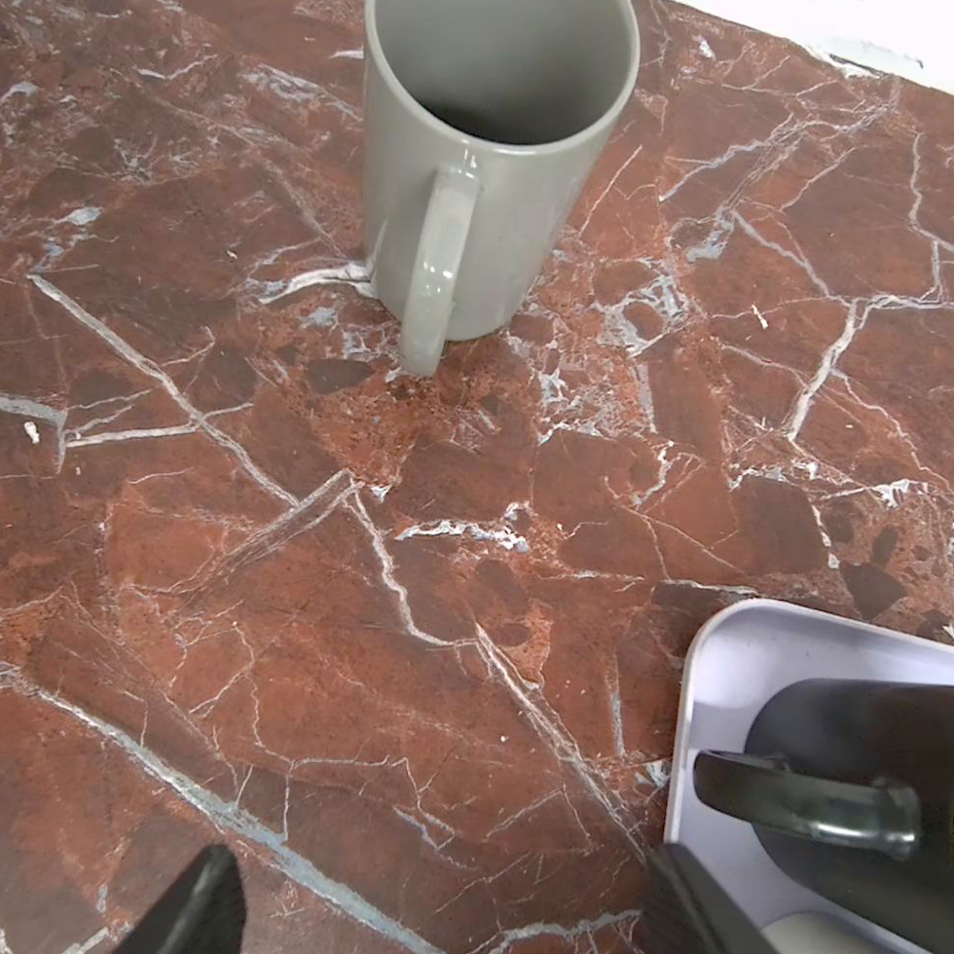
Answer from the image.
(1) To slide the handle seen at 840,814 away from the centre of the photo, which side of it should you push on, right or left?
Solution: Left.
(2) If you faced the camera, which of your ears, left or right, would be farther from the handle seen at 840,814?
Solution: Right.
